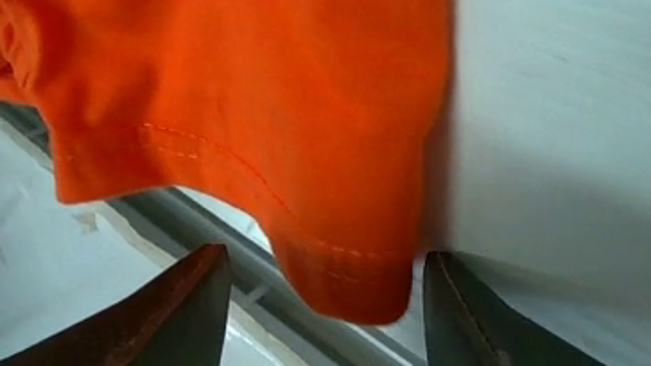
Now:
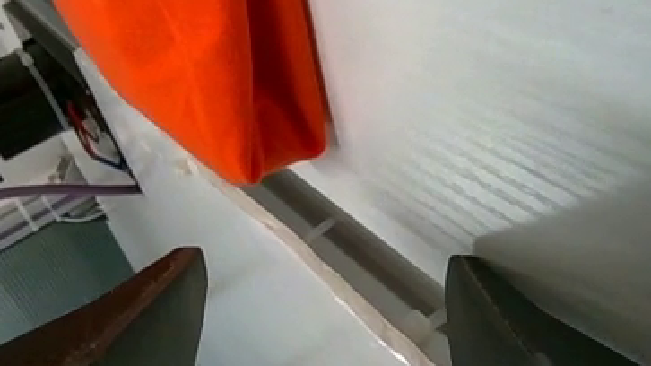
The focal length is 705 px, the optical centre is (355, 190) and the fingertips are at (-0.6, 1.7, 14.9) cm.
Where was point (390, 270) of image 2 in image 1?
[339, 347]
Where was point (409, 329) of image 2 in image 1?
out of view
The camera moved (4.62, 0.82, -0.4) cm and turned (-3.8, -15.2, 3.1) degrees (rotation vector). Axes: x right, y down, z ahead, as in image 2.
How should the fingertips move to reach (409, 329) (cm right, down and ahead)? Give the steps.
In image 1: out of view, so can't triangulate
Depth by eye ~ 19.0 cm
Right of the camera = (x - centre x) * depth / focal length = (409 - 355) * 19.0 / 705 = 1.5 cm
Down from the camera = (y - centre y) * depth / focal length = (329 - 190) * 19.0 / 705 = 3.7 cm
Offset = (right, down, depth) - fingertips = (1.5, 3.7, 19.0) - (-0.6, 1.7, 14.9) = (2.1, 2.0, 4.1) cm
Is that point where the fingertips would close? no
